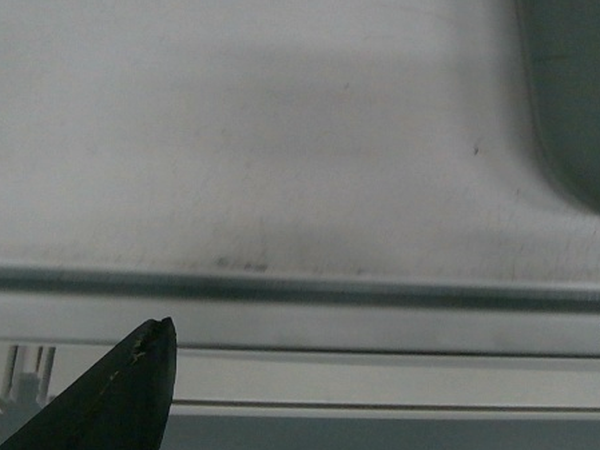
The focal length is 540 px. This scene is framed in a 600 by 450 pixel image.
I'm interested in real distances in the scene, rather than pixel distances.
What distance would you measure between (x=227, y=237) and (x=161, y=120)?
0.138 feet

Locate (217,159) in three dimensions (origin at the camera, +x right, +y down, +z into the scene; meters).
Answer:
(-0.024, -0.019, 0.160)

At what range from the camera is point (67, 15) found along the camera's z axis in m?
0.176

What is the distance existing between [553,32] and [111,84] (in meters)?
0.143

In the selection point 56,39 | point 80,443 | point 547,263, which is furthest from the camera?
point 56,39

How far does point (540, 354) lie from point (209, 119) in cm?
12.1

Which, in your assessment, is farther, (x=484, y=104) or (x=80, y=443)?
(x=484, y=104)

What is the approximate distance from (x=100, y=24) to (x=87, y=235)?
7.0cm

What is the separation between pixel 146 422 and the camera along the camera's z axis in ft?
0.301

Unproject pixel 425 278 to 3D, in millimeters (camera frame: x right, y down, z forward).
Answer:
(35, 15, 151)

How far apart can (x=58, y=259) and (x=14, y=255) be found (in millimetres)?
12

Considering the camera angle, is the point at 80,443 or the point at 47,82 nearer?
the point at 80,443

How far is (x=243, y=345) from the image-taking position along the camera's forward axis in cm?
16.3

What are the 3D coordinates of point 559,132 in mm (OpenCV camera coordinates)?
(80, -29, 161)

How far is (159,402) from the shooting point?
98 millimetres

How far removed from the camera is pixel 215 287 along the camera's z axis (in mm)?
154

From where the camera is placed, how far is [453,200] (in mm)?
156

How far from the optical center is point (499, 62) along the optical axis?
170 mm

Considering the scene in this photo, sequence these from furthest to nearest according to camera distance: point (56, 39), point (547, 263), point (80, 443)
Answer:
1. point (56, 39)
2. point (547, 263)
3. point (80, 443)

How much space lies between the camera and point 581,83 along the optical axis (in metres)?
0.165

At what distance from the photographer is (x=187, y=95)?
0.547 feet

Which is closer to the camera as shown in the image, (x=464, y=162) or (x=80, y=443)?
(x=80, y=443)

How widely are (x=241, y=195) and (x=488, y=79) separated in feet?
0.285
